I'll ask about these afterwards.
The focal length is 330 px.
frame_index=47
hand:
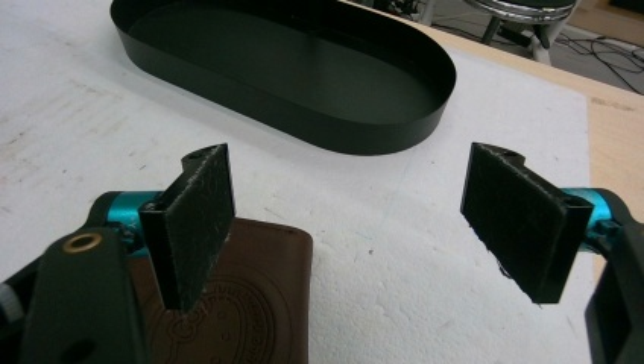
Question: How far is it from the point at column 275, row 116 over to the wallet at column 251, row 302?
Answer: 13.5 cm

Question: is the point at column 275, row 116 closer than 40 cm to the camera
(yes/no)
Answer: yes

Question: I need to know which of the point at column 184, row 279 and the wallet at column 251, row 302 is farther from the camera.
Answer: the wallet at column 251, row 302

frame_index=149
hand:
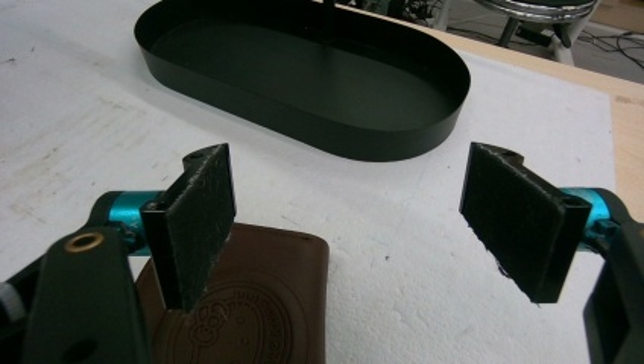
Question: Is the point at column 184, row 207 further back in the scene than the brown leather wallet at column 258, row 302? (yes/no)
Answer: no

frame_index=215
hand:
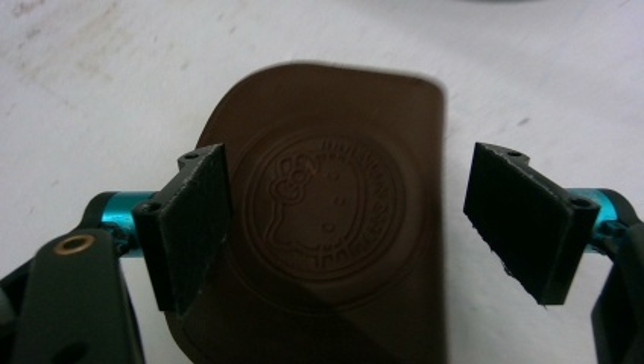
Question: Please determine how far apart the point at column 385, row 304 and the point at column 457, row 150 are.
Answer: 7.2 cm

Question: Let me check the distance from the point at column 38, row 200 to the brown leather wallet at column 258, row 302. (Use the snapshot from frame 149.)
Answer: 16.4 cm

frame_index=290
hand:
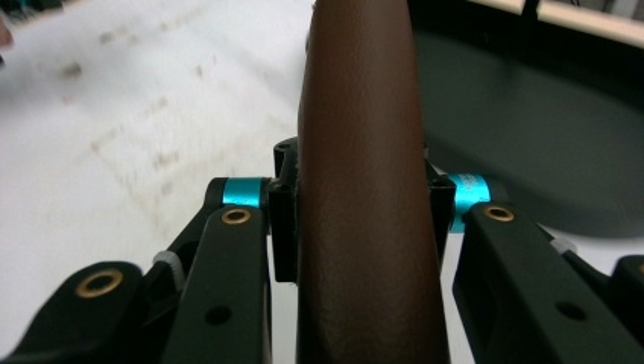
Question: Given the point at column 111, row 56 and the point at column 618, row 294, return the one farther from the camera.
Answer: the point at column 111, row 56

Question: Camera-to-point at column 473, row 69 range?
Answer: 28.0 cm

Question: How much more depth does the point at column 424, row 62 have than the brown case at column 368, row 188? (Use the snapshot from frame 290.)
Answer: 22.3 cm

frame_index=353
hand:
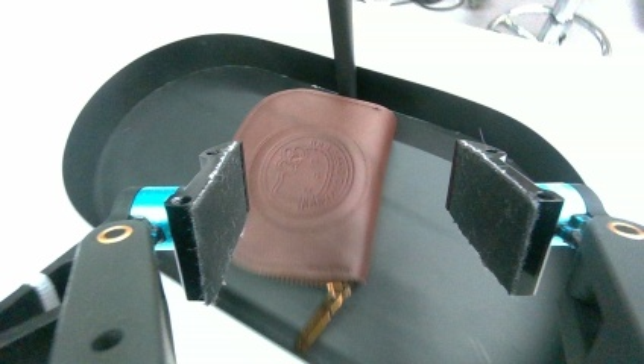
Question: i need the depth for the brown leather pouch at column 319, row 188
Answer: 15.8 cm

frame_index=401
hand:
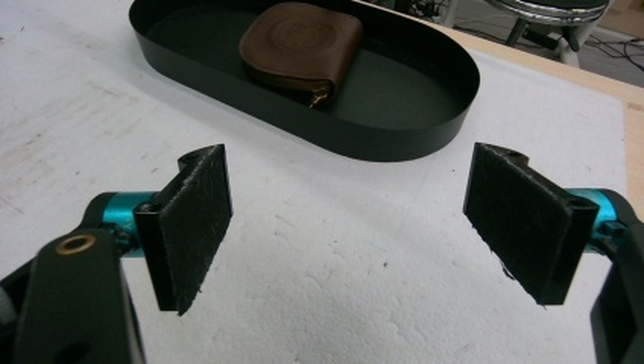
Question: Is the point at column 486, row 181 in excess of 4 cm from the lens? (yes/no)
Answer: yes

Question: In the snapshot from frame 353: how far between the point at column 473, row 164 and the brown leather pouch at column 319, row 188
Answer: 7.6 cm

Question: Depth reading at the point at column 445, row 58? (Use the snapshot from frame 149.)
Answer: 28.3 cm

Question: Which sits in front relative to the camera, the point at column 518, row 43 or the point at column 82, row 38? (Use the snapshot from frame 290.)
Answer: the point at column 518, row 43

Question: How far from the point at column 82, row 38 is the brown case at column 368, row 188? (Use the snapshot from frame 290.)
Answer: 49.8 cm

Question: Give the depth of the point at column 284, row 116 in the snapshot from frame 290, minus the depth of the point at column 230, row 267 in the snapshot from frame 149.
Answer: 12.6 cm

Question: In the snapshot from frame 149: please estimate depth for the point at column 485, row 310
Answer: 16.7 cm

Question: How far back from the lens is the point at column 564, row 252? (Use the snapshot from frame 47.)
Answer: 7.3 cm

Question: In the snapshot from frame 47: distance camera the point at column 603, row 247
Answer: 7.4 cm

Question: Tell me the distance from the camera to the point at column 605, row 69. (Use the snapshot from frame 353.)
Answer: 21.8 cm

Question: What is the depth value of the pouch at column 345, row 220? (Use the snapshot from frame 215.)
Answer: 9.6 cm

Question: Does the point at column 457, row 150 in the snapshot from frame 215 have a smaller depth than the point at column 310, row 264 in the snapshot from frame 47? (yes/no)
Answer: yes

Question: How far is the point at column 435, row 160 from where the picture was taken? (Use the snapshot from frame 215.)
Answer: 10.5 cm

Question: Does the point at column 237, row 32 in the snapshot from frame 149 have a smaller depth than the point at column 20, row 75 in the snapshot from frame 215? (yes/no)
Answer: no

